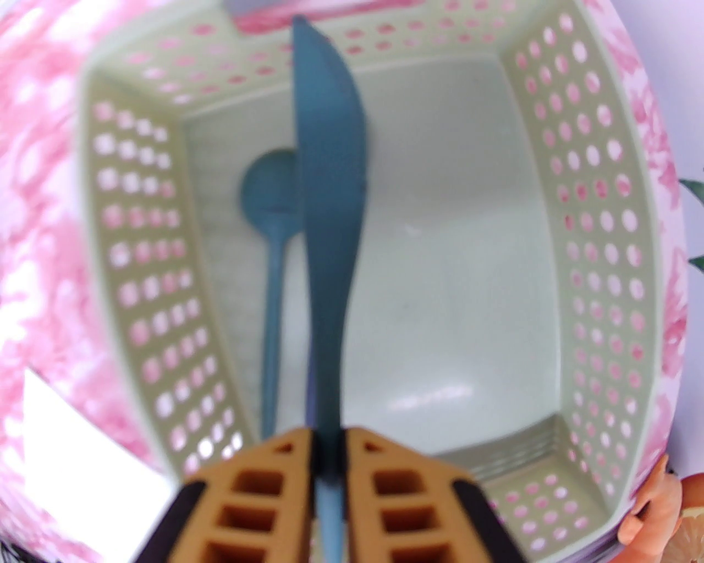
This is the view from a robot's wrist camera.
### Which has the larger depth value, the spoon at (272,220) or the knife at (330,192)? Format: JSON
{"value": "spoon"}

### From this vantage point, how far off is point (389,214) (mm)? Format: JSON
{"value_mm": 180}

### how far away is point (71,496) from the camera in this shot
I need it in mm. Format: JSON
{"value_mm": 212}

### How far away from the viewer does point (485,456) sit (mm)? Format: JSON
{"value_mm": 190}

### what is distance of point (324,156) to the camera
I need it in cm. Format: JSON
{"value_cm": 7.0}

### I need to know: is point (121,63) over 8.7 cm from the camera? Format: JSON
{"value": true}

